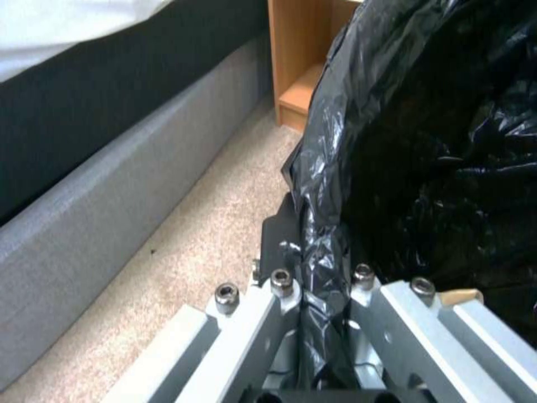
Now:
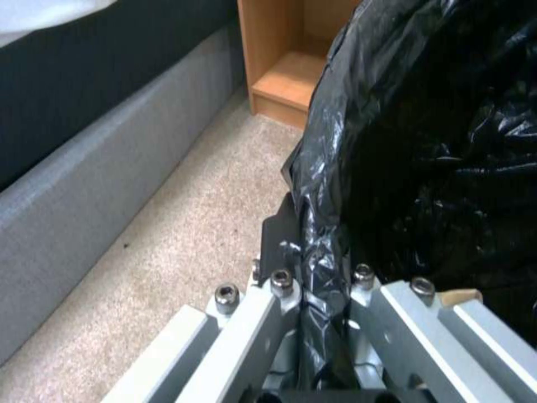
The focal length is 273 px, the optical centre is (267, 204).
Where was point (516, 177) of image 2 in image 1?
moved
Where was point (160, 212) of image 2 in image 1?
[186, 219]
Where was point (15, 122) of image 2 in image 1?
[59, 129]
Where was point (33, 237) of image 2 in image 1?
[68, 240]
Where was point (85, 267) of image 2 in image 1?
[113, 271]
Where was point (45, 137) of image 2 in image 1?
[83, 143]
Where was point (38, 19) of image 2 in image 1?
[85, 32]
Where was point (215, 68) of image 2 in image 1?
[243, 78]
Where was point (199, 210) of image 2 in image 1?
[225, 220]
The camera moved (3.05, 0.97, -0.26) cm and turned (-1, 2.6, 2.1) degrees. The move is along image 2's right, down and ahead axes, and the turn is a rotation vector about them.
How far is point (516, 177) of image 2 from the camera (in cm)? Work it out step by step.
Match in image 1: it moved, so can't triangulate
Depth ≈ 17.9 cm
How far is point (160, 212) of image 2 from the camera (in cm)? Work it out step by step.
Match in image 1: (186, 219)
Lens distortion: small
Corrected for the turn = (186, 219) rotated by (1, -2.6, -2.1) degrees = (173, 218)
Parallax in x = 173 - 160 = 13 px
Pixels from centre = 173 - 267 = -94 px
Depth = (focal length × move right - pixels from centre × move ahead) / parallax = (273 × 3.05 - (-94) × (-0.26)) / 13 = (832.65 - 24.44) / 13 = 808.21 / 13 = 62.2 cm
